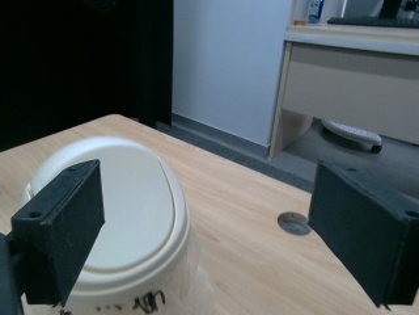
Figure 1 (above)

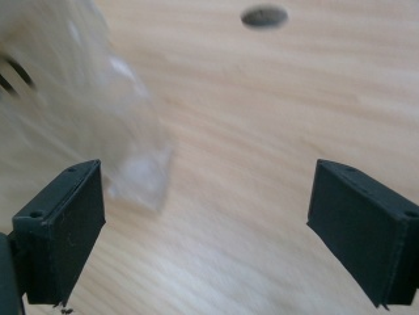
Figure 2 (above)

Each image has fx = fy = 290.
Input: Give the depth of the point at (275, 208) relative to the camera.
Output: 0.18 m
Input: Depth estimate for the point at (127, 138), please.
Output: 0.18 m
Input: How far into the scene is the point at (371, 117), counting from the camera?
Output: 0.22 m
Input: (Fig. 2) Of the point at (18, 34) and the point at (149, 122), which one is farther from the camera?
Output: the point at (149, 122)
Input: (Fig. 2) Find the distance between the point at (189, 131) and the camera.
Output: 0.22 m
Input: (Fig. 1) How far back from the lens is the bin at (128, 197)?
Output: 0.20 m
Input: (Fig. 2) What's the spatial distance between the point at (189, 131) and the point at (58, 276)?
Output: 0.17 m
